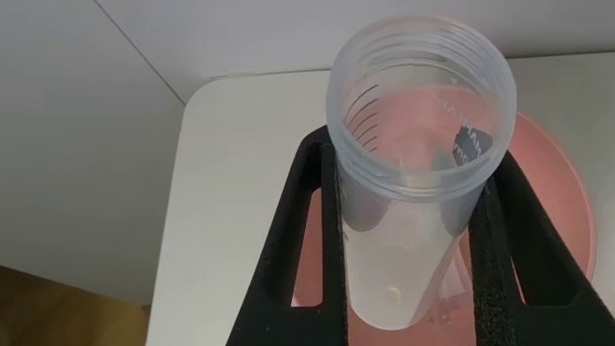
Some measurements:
Relative to the spot at pixel x=68, y=36, the spot at pixel x=126, y=84 is further back by 0.05 metres.
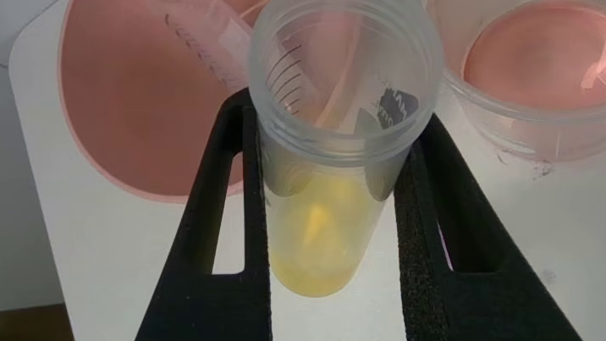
Relative to the spot at pixel x=190, y=264, the spot at pixel x=228, y=39 is further back by 0.18 metres.
